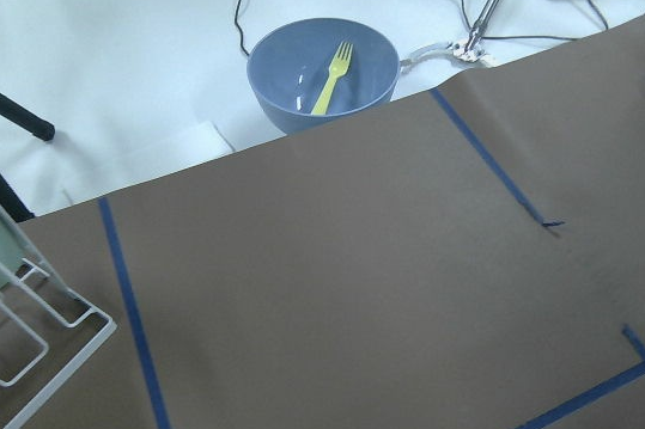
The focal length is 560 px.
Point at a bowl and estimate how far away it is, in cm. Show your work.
Position in the image: (287, 63)
Opposite edges: (254, 90), (392, 45)
Size in pixels = √((392 - 254)² + (90 - 45)²) = 145 px
Physical size ≈ 19.0 cm
Depth = focal length × physical size / size in pixels = 560 × 19.0 / 145 = 73.4 cm
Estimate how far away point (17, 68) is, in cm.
82.4
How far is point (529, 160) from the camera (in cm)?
58.0
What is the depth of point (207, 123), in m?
0.756
